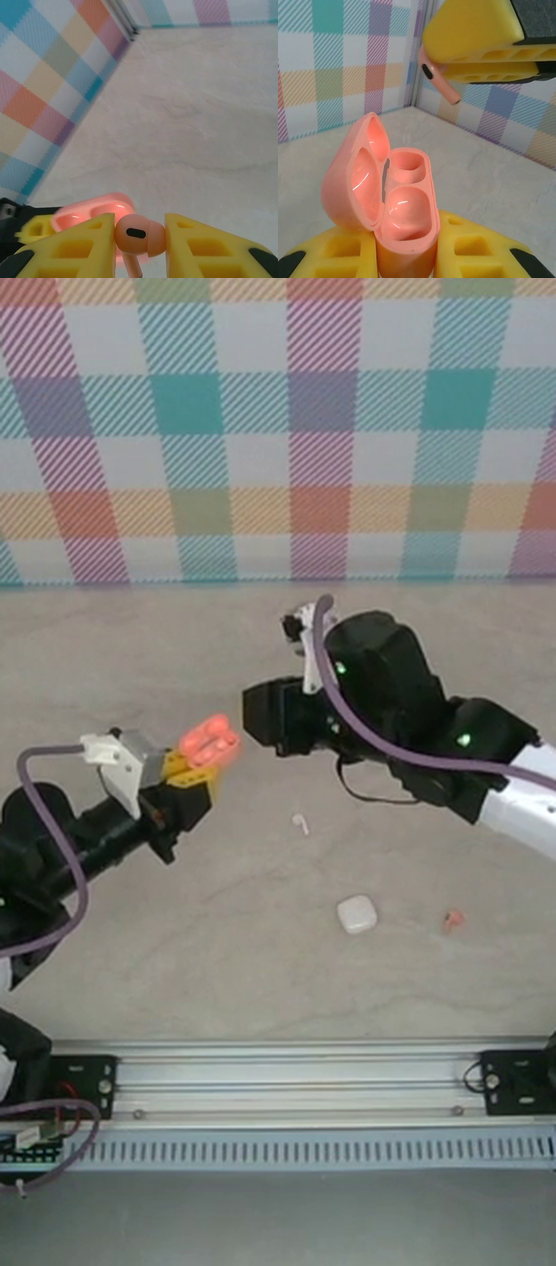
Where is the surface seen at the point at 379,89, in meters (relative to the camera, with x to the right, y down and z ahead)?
(-0.132, -0.172, 0.796)

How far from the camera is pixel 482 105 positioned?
0.802 m

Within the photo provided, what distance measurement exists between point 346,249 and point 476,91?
794mm

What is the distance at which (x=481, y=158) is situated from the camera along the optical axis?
0.650 metres

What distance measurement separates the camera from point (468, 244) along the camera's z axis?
0.068 meters

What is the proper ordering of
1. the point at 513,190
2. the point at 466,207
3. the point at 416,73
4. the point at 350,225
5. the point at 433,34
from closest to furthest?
the point at 350,225
the point at 433,34
the point at 466,207
the point at 513,190
the point at 416,73

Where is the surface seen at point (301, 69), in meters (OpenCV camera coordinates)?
(-0.286, -0.172, 0.548)

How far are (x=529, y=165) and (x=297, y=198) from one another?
602 mm

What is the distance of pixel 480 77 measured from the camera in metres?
0.129

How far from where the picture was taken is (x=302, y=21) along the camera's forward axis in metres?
0.505

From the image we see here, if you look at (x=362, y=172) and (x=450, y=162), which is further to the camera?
(x=450, y=162)

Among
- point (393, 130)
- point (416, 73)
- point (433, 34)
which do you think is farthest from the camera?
point (416, 73)

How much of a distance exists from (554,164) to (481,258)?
2.526ft

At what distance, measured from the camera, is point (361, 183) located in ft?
0.241

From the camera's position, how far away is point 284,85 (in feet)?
1.729

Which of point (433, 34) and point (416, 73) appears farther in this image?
point (416, 73)

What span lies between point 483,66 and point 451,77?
1.8cm

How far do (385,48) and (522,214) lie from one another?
614 mm

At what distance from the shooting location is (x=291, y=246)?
0.324m

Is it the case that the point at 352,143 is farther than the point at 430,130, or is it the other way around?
the point at 430,130

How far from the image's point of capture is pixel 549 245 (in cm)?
41.9

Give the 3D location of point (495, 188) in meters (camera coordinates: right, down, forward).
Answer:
(0.184, 0.115, 0.542)

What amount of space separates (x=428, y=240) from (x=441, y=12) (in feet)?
0.281
